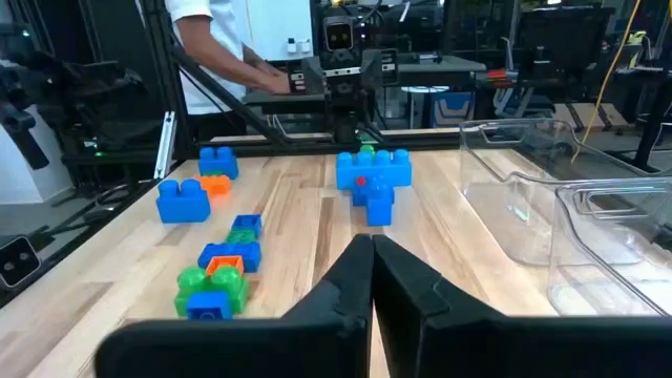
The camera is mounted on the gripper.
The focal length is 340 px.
Query: In top-left-origin pixel coordinates, would checking whether the y of the wider blue brick at [217, 161] exceeds the y of the green block at [225, 279] return true?
Result: No.
Query: Pushing the wider blue brick at [217, 161] from its left side in the image, would it travel toward the middle or the edge of the photo?
Result: The middle.
